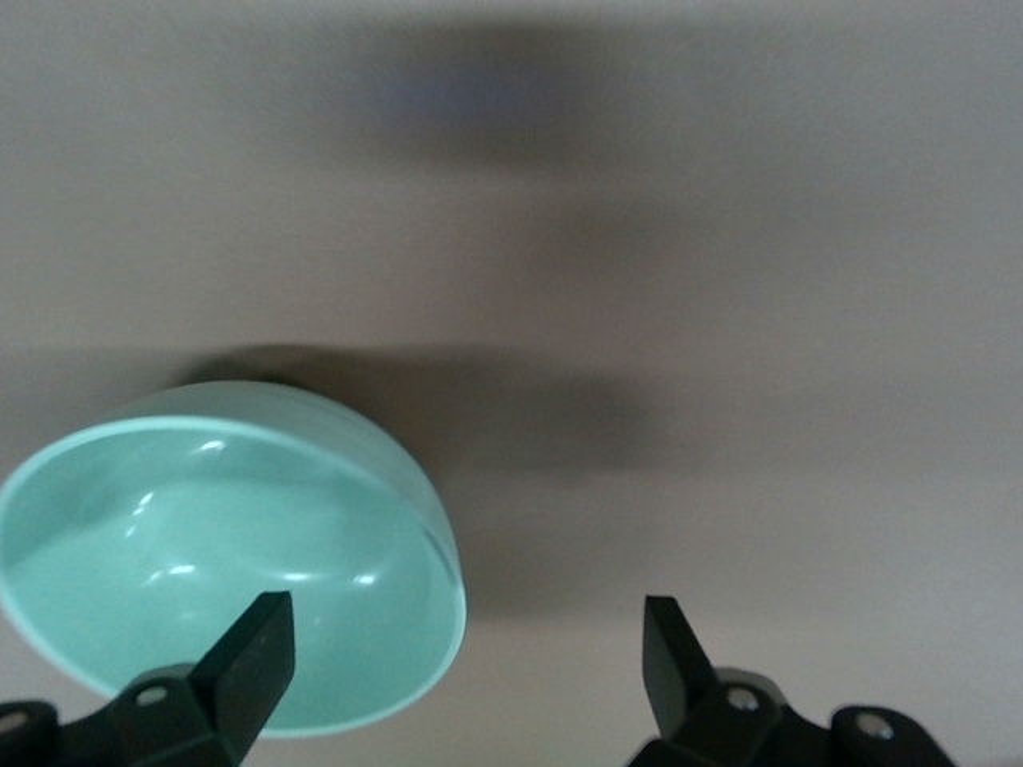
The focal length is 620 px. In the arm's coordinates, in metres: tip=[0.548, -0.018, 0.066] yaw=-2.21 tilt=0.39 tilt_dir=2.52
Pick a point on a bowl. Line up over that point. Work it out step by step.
Bowl: pixel (208, 496)
Where the gripper would land: (482, 451)
Offset right in the image ≈ -0.100 m
Offset up in the image ≈ -0.011 m
Image right, in the arm's axes = (cos(yaw), sin(yaw)) = (cos(-2.21), sin(-2.21)) = (-0.597, -0.803)
Image up, in the arm's axes = (-sin(yaw), cos(yaw)) = (0.803, -0.597)
Move = offset right · image right + offset up · image up = -0.100 · (-0.597, -0.803) + (-0.011) · (0.803, -0.597) = (0.051, 0.087) m
New position = tip + move = (0.548, -0.018) + (0.051, 0.087) = (0.599, 0.069) m
Distance to move = √(0.051² + 0.087²) = 0.101 m
Lined up to begin with (within 0.02 m)? 0.101 ≥ 0.02, so no
